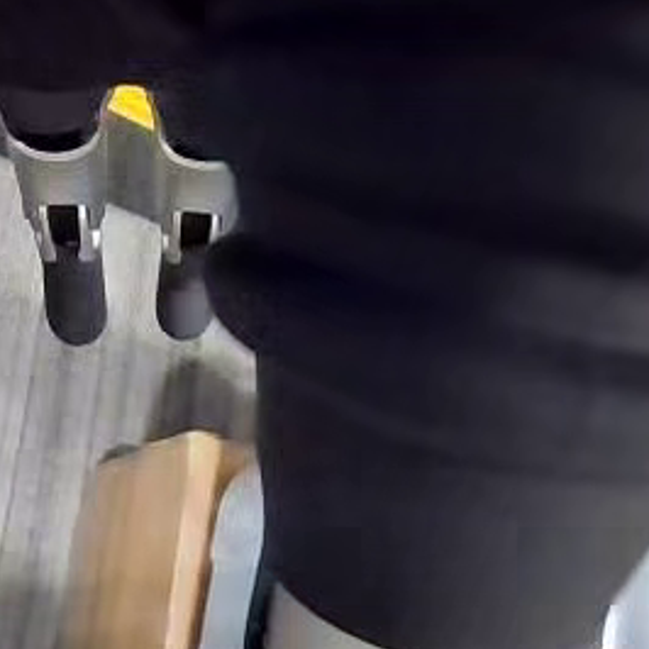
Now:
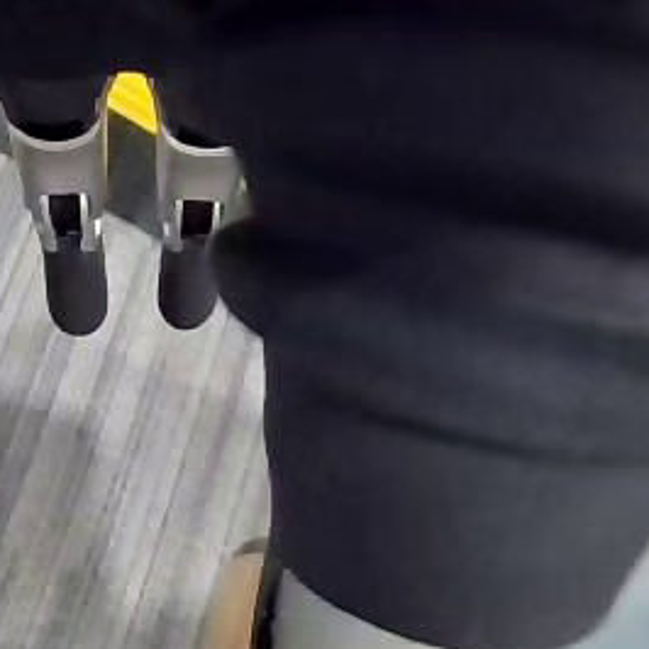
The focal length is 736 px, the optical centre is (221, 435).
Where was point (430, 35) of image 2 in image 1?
on the gripper
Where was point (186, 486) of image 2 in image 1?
[43, 404]
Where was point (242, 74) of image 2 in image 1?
on the gripper
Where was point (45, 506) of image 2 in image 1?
out of view
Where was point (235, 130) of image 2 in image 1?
on the gripper
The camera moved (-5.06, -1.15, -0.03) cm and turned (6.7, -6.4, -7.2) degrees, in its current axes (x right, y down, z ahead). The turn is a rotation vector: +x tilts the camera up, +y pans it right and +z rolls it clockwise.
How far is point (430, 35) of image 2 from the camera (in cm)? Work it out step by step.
In image 1: it moves with the camera, so can't triangulate
Estimated depth ≈ 4.9 cm
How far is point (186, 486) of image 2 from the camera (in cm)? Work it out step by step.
In image 1: (43, 404)
Lens distortion: small
With the camera's turn undone = (43, 404) rotated by (-6.7, 6.4, 7.2) degrees = (128, 473)
Disparity in x = 128 − 186 = -58 px
Pixels from centre = 128 − 221 = -93 px
Depth = (focal length × move right − pixels from centre × move ahead) ÷ disparity = (736 × (-5.06) − (-93) × (-0.03)) ÷ (-58) = (-3724.16 − 2.79) ÷ (-58) = -3726.95 ÷ (-58) = 64.3 cm
